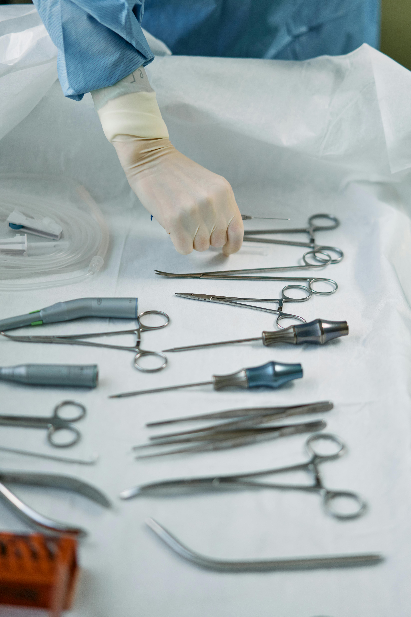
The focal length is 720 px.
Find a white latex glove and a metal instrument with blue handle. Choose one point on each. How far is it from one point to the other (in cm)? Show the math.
White latex glove: pixel (167, 170), depth ≈ 73.6 cm
Metal instrument with blue handle: pixel (240, 378), depth ≈ 59.2 cm
Offset in the image plane ≈ 20.9 cm
Depth offset = 73.6 − 59.2 = 14.4 cm
Distance = √(offset in the image plane² + depth offset²) = √(20.9² + 14.4²) = 25.4 cm
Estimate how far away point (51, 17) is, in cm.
66.7
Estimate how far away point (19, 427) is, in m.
0.560
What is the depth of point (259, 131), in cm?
82.2
